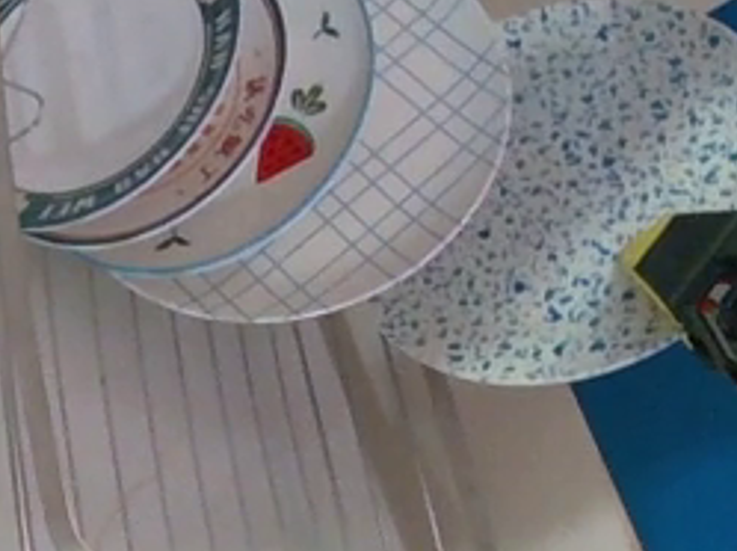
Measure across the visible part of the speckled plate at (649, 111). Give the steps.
True size: about 21.0 cm
Edges: (523, 384), (688, 10)
Apparent size = sqrt((688 - 523)^2 + (384 - 10)^2) = 409 px
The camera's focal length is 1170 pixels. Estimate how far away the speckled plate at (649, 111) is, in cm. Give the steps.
Depth = focal length * true size / apparent size = 1170 * 21.0 / 409 = 60.1 cm
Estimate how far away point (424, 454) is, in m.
0.856
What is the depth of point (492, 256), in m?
0.622
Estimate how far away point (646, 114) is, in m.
0.601
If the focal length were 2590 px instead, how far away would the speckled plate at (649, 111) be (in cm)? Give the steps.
Depth = focal length * true size / apparent size = 2590 * 21.0 / 409 = 133.0 cm
